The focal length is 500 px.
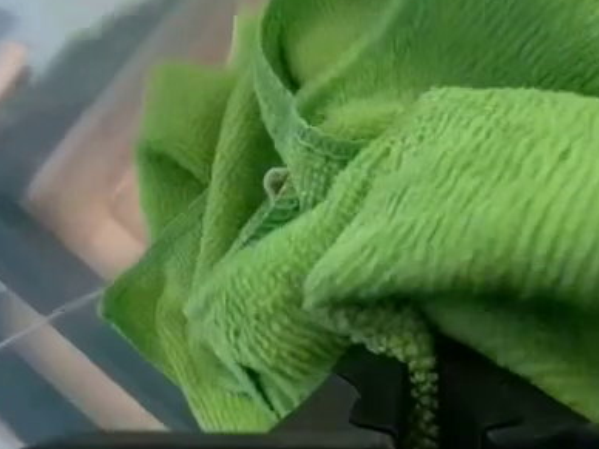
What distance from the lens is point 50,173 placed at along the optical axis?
236mm

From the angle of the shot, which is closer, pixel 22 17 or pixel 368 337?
pixel 368 337

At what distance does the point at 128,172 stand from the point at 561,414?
0.207m

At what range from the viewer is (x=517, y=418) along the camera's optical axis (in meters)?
0.057

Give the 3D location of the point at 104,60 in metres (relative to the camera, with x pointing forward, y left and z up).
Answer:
(0.228, 0.082, 0.069)

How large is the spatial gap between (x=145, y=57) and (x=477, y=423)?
0.210 metres

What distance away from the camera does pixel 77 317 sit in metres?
0.229

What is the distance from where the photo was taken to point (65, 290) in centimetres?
23.1

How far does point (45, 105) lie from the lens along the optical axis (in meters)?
0.234

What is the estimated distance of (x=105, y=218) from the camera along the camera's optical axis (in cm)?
23.2

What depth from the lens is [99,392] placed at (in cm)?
22.7

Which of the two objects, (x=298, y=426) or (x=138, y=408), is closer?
(x=298, y=426)

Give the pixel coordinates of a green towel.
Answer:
[531, 229]

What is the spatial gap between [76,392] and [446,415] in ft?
0.670

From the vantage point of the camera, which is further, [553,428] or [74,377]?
[74,377]

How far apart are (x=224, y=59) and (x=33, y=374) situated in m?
0.160

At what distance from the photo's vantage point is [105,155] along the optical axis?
0.758ft

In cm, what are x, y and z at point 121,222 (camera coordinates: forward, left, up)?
(23.1, 7.7, 0.0)
